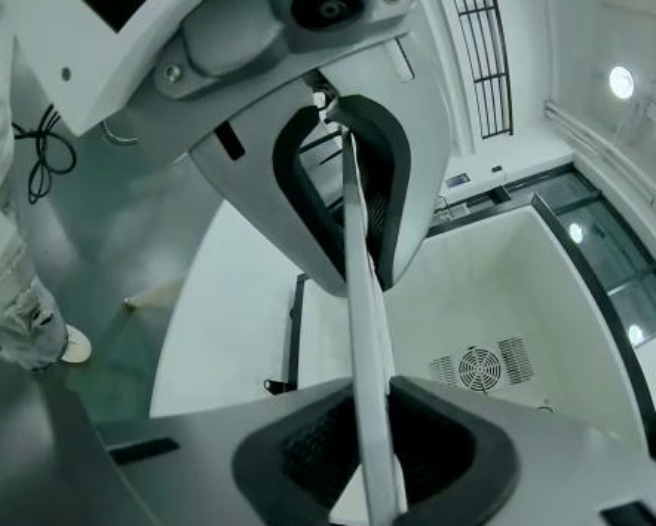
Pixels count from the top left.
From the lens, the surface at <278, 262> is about 44.5 cm away.
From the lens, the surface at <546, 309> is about 25.6 cm away.
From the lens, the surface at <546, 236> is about 21.6 cm away.
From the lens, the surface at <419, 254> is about 34.7 cm away.
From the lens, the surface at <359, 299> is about 8.2 cm away.
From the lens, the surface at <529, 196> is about 25.4 cm away.
